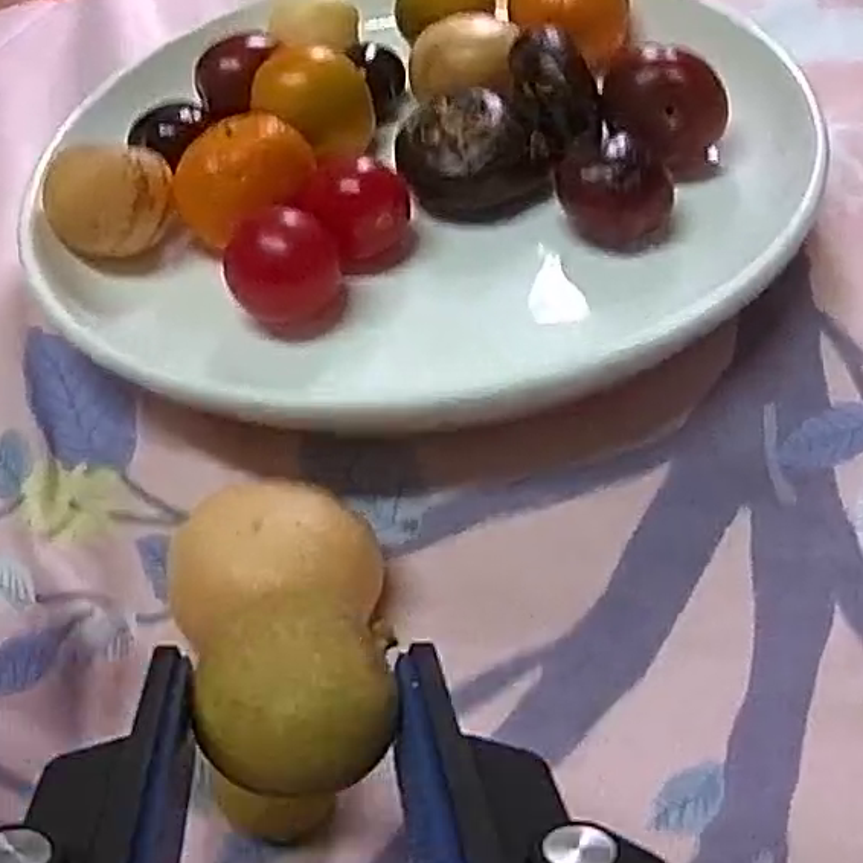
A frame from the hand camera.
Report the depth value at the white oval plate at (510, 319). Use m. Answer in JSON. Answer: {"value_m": 0.248}
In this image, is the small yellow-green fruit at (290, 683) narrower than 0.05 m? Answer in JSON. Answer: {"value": true}
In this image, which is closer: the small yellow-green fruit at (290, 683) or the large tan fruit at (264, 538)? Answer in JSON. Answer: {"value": "small yellow-green fruit"}
